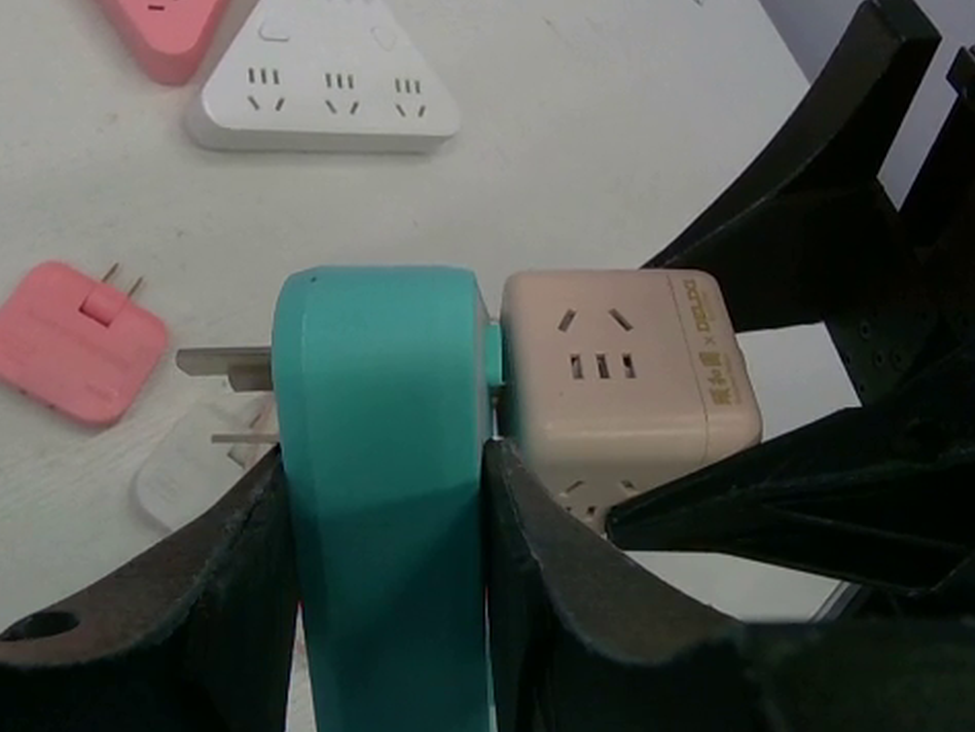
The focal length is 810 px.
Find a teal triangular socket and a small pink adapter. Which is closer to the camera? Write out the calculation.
Teal triangular socket: at (387, 638), depth ~ 12.9 cm
Small pink adapter: at (75, 342), depth ~ 33.6 cm
Comparison: 12.9 < 33.6
Closer: teal triangular socket
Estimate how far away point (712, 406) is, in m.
0.187
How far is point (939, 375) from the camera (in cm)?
15.7
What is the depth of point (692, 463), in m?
0.188
